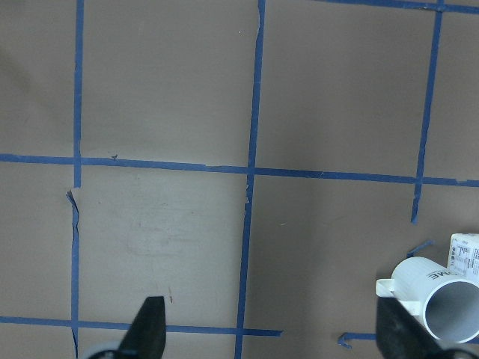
Q: Is the cup at <456, 293> positioned less than 200 millimeters from the arm's fingertips?
A: No.
